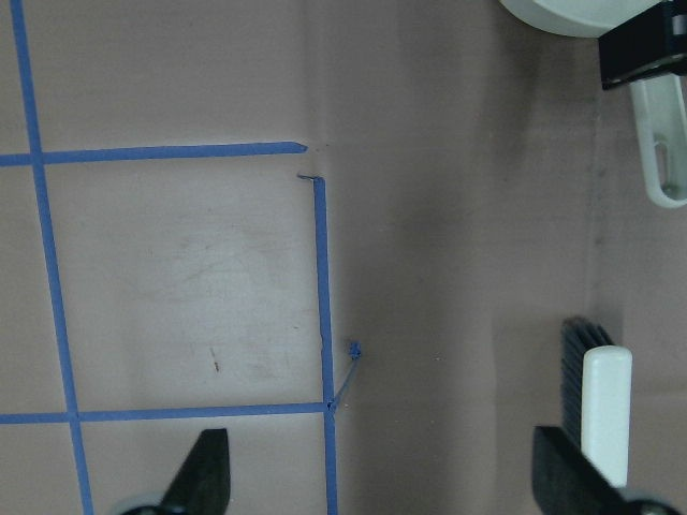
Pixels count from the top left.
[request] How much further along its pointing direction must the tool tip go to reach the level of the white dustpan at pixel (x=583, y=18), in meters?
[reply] 0.268
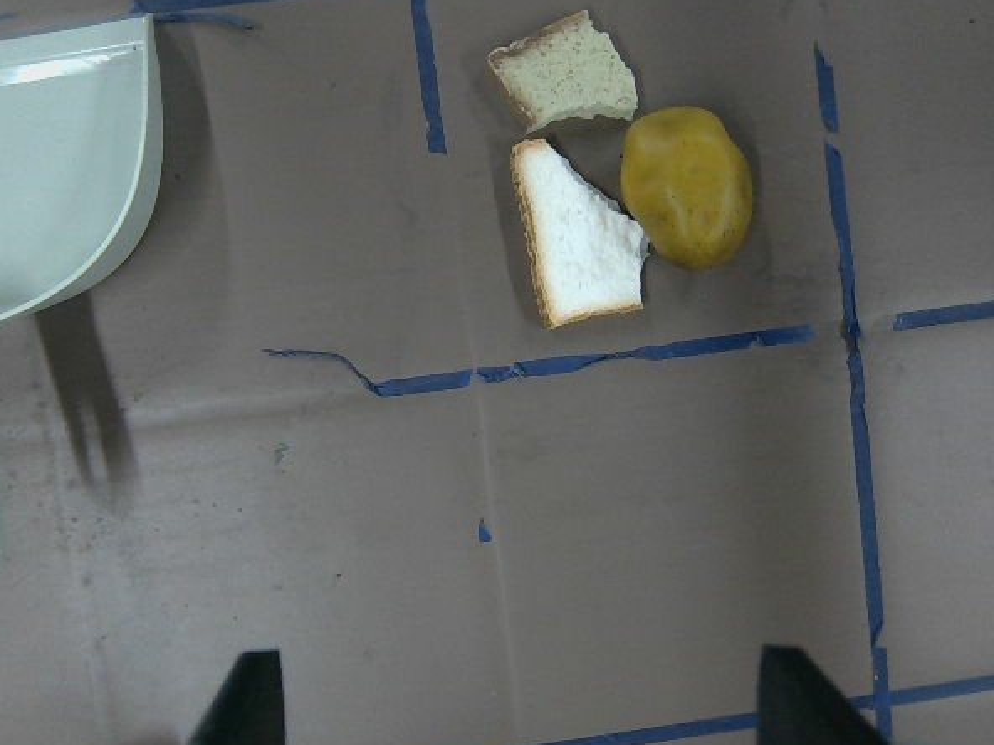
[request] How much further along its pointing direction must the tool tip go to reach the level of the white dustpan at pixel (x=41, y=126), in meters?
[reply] 0.309
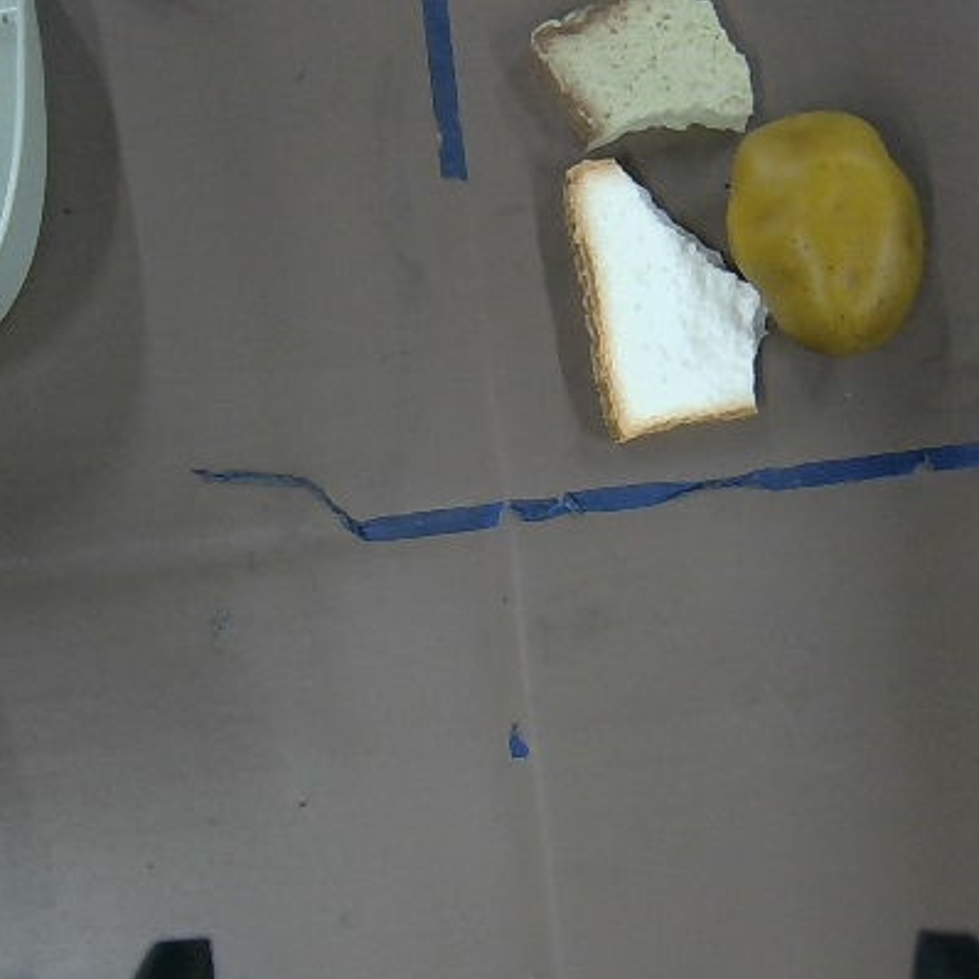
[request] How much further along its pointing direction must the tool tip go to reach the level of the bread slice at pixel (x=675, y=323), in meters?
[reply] 0.302
